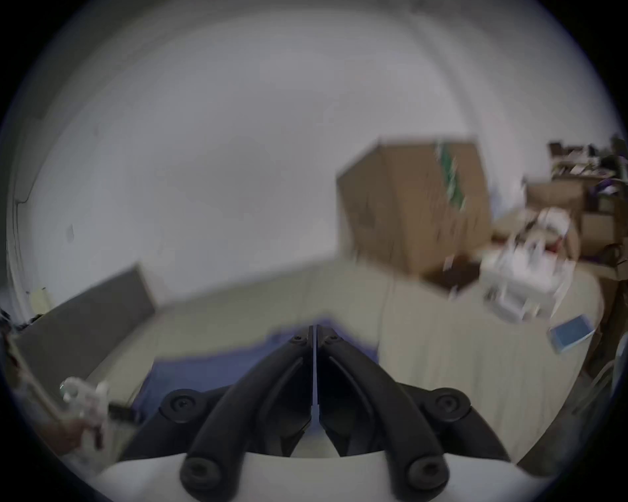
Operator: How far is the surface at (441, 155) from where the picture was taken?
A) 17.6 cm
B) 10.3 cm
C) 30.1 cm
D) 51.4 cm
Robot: D
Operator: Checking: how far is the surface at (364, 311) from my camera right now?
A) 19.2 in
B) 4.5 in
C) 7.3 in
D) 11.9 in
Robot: A
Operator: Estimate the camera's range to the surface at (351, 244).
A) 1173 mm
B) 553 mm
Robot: A
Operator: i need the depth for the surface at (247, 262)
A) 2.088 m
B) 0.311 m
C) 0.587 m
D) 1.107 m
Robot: D
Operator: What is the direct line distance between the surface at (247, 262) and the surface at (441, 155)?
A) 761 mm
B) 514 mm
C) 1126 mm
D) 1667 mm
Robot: C
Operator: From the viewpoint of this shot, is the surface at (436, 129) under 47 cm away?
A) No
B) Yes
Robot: A
